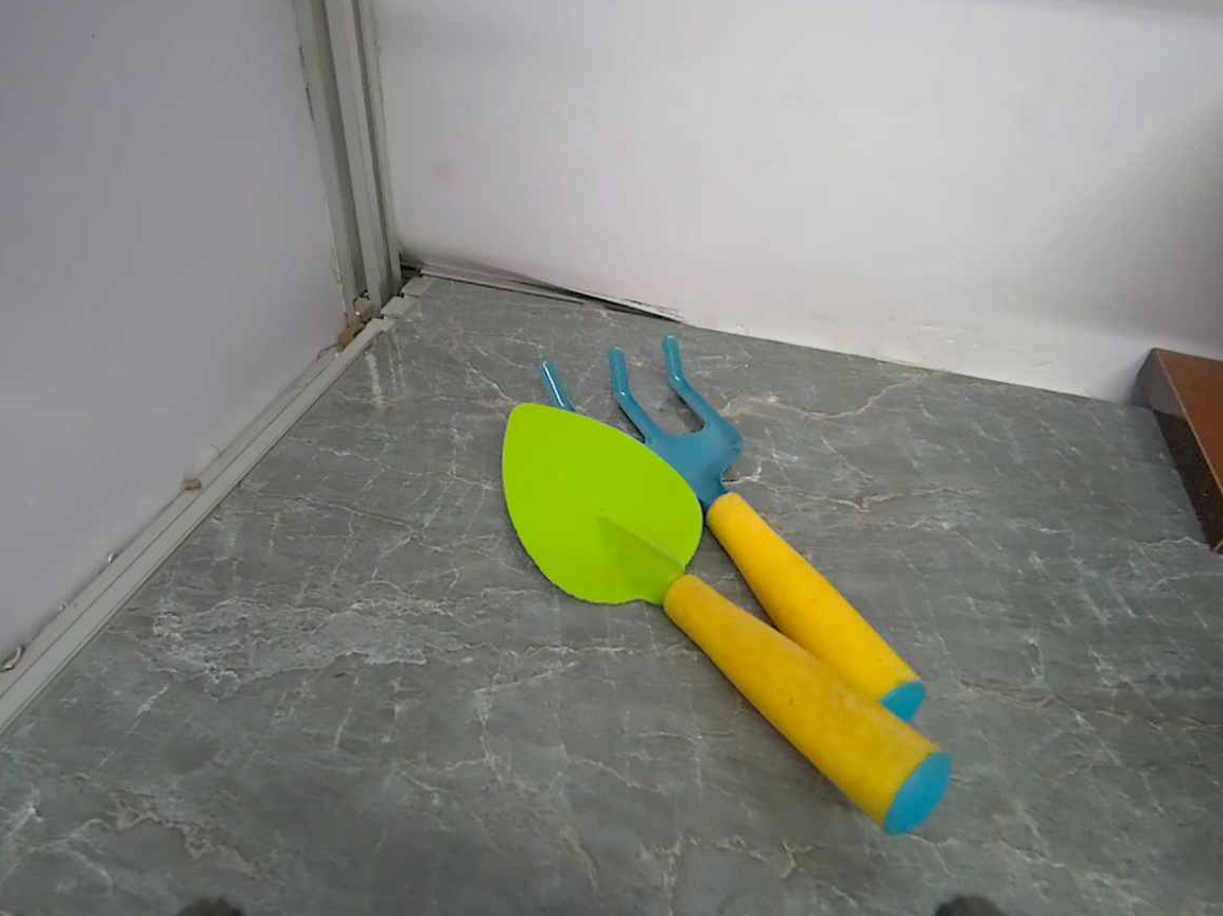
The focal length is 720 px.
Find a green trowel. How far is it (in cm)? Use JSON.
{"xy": [596, 509], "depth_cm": 29.2}
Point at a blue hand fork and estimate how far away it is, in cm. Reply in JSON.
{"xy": [697, 460], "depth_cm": 31.6}
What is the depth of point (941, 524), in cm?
30.6
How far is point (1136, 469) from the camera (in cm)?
34.0
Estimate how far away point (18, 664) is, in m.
0.291
